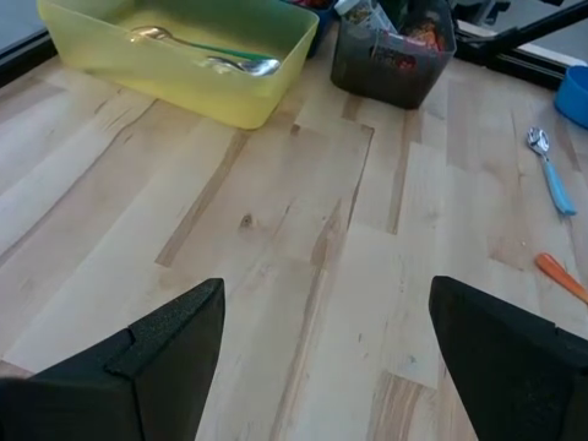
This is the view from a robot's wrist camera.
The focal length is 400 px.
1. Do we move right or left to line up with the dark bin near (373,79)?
Right.
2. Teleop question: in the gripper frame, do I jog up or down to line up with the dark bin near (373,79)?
Up.
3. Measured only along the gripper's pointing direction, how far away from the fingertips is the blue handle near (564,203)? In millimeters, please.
309 millimeters.
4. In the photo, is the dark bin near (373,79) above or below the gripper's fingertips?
Above.
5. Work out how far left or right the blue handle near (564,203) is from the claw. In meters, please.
0.279 meters to the right.
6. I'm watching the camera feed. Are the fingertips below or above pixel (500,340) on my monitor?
Above.
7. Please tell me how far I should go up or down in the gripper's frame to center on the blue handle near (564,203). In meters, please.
0.068 meters down.
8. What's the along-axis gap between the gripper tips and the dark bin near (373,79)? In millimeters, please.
419 millimeters.
